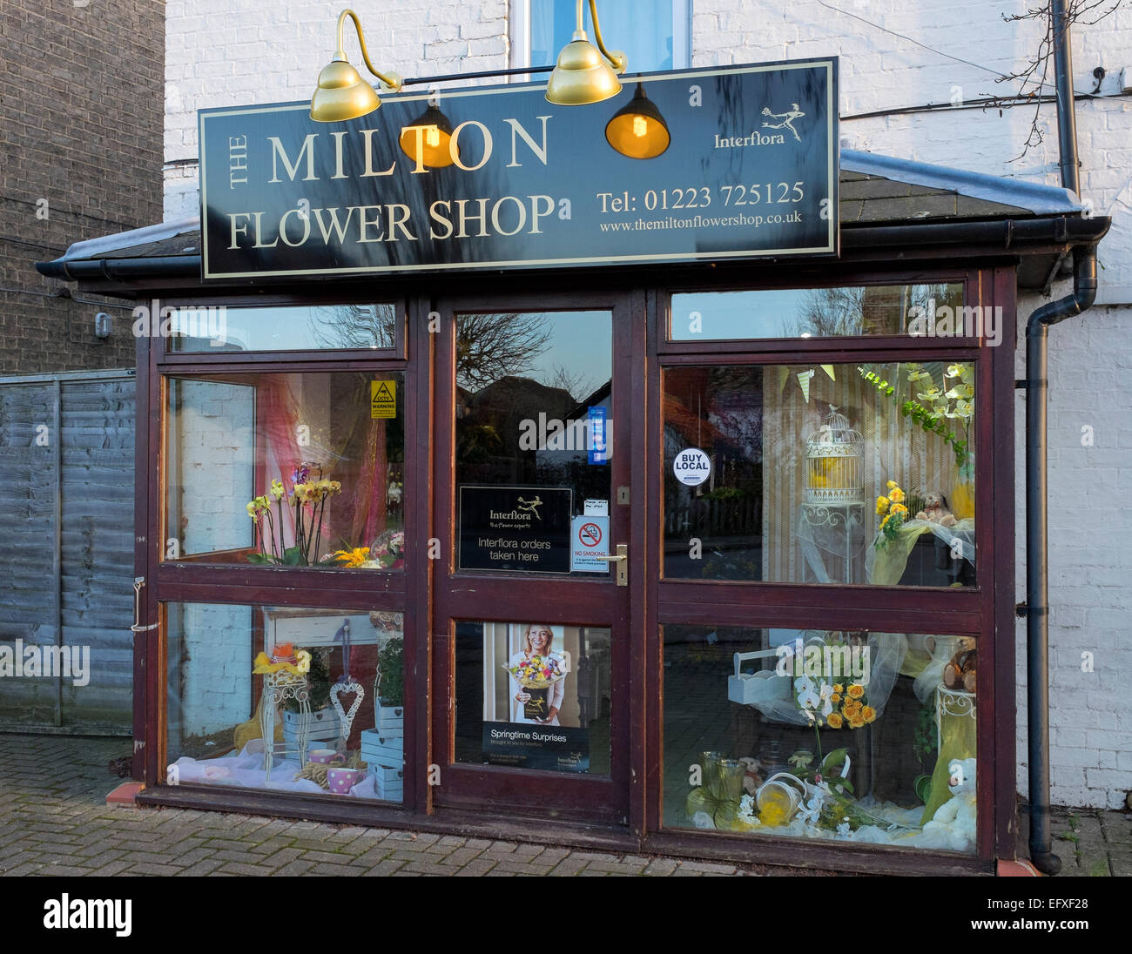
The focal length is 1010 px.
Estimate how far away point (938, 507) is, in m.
4.590
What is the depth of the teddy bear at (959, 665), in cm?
446.5
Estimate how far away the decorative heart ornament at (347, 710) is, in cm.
532.8
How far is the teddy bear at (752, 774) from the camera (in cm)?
471.5
